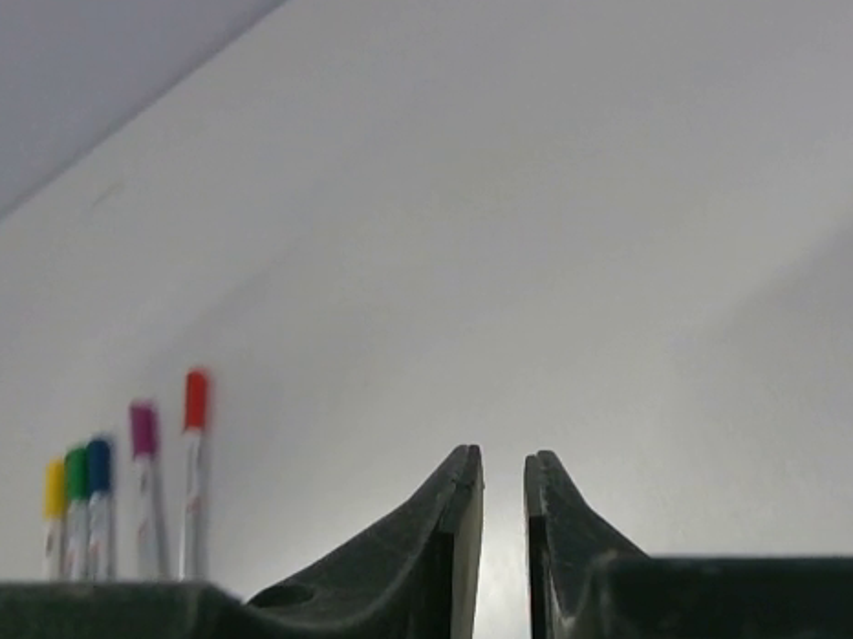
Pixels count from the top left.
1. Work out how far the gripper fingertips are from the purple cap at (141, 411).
Something like 399 millimeters.
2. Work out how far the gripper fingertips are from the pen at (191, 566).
Something like 333 millimeters.
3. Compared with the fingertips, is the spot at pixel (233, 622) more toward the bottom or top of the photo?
The spot at pixel (233, 622) is closer to the bottom edge than the fingertips.
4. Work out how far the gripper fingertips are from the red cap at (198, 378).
Something like 371 millimeters.
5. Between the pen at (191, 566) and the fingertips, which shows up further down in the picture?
In the picture, the pen at (191, 566) appears further down.
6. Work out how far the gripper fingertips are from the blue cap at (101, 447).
Something like 423 millimeters.
